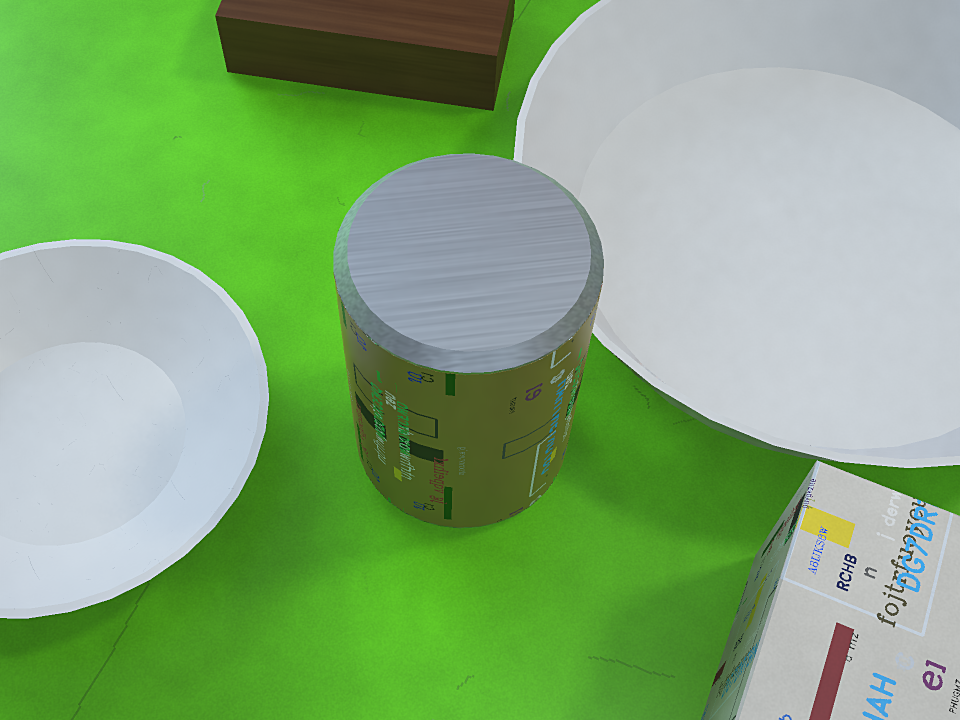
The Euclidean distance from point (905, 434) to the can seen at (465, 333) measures 19 cm.
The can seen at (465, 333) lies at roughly 29 cm from the camera.
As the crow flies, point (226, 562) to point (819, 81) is 32 cm.
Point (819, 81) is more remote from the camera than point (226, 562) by 12 cm.
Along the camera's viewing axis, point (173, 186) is 45 cm out.
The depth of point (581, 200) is 45 cm.
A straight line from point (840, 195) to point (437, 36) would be 18 cm long.
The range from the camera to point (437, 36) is 46 cm.
